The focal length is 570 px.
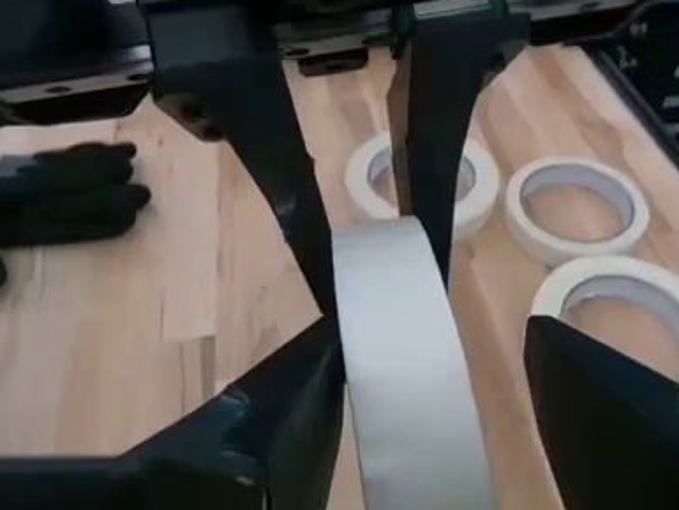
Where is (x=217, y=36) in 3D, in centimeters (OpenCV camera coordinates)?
(-2.7, -4.9, 12.9)

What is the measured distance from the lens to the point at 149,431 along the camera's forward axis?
32.8cm

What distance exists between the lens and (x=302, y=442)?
7.0 centimetres

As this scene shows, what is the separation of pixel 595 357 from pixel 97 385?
0.328 metres

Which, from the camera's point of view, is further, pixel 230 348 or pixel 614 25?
pixel 230 348

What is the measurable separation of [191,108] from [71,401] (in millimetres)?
265

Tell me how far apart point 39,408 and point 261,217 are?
184 millimetres

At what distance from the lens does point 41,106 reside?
0.546 ft

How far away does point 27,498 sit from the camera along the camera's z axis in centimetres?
3.8

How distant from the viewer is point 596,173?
1.355 feet

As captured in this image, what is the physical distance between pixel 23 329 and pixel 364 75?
35.6 cm

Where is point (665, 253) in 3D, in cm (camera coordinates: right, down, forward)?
(22.7, -0.1, 37.7)

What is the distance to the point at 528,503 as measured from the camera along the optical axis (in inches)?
11.10

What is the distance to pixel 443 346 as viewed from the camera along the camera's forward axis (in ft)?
0.280

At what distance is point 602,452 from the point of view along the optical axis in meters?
0.075

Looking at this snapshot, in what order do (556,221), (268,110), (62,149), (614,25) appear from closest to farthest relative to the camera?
(268,110), (614,25), (556,221), (62,149)

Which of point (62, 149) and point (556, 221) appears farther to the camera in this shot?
point (62, 149)

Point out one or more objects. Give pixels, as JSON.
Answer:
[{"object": "band", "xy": [402, 359]}]
